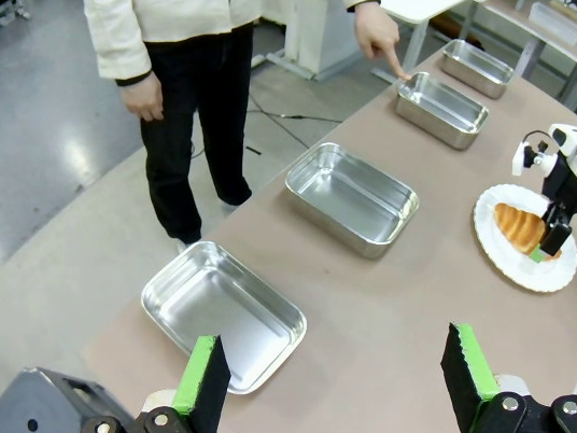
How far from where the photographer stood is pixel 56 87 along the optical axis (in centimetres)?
218.0

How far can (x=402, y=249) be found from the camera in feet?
1.884

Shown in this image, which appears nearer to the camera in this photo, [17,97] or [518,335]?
[518,335]

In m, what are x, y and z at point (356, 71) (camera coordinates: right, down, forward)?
(0.435, -0.944, 2.396)

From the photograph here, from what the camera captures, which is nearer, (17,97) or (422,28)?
(422,28)

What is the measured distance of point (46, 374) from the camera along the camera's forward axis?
0.835 meters

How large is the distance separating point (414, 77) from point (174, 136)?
0.644 m

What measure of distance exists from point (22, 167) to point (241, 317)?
1945mm

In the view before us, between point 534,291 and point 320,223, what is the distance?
37.2 centimetres

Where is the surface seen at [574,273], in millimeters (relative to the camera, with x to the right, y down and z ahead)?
(500, 93, 550)

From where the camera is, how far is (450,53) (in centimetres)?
90.6

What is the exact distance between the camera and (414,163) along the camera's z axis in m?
0.686

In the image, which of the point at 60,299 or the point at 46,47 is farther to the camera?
the point at 46,47

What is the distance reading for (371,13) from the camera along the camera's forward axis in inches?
26.82

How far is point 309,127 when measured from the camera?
2.034 m

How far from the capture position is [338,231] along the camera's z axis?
1.803ft

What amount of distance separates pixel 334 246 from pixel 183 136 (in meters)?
0.663
